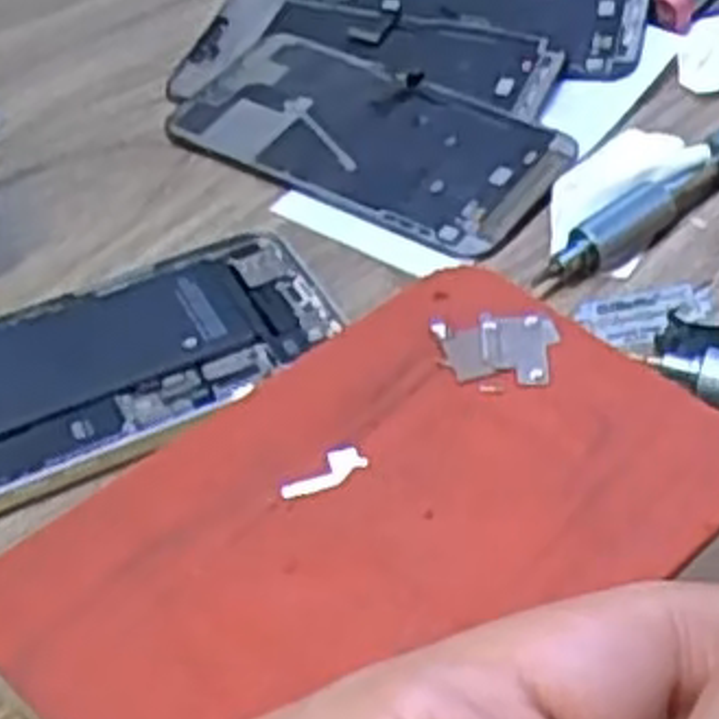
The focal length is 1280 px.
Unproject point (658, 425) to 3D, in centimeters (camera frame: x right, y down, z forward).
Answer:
(7.3, 1.6, 30.7)

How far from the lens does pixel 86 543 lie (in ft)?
0.991

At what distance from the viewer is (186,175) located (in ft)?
1.542

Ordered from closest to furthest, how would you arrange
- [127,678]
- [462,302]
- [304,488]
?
[127,678] → [304,488] → [462,302]

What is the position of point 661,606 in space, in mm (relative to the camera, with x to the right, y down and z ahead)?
(38, 31, 157)

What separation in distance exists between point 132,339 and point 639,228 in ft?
0.530

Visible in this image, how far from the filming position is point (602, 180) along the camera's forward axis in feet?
1.393

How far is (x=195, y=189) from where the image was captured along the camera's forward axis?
1.518ft

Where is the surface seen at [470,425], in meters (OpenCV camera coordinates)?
(0.028, 0.016, 0.314)

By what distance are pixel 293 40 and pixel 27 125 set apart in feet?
0.340

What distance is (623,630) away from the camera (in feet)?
0.497

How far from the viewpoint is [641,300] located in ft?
1.294

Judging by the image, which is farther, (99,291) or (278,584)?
(99,291)

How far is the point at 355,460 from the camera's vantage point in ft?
1.017

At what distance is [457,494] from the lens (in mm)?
299

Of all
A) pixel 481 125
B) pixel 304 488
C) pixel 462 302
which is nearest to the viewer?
pixel 304 488

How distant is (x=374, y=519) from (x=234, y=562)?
3.3 centimetres

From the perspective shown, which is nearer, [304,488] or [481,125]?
[304,488]

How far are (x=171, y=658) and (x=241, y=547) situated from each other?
0.100ft

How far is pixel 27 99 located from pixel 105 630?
28.8cm

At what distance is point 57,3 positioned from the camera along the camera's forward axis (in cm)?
56.8

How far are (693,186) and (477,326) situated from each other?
0.409ft
